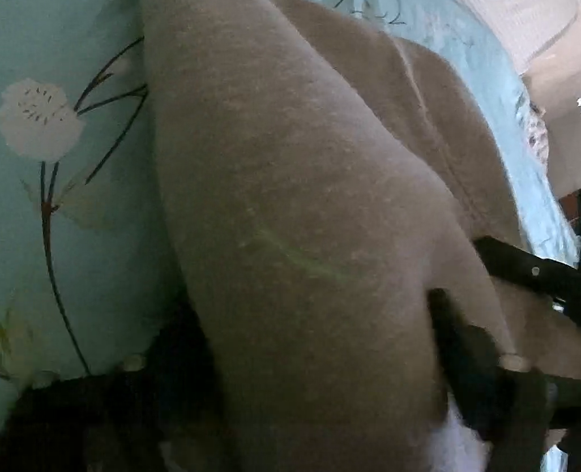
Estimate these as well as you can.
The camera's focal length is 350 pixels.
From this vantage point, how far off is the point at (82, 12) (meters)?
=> 0.100 m
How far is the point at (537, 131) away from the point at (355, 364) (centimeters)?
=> 136.9 cm
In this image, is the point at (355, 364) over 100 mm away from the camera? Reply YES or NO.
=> NO
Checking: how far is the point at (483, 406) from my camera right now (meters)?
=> 0.065 m
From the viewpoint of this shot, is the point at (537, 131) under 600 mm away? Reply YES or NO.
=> NO
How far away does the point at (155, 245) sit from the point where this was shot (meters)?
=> 0.108 m
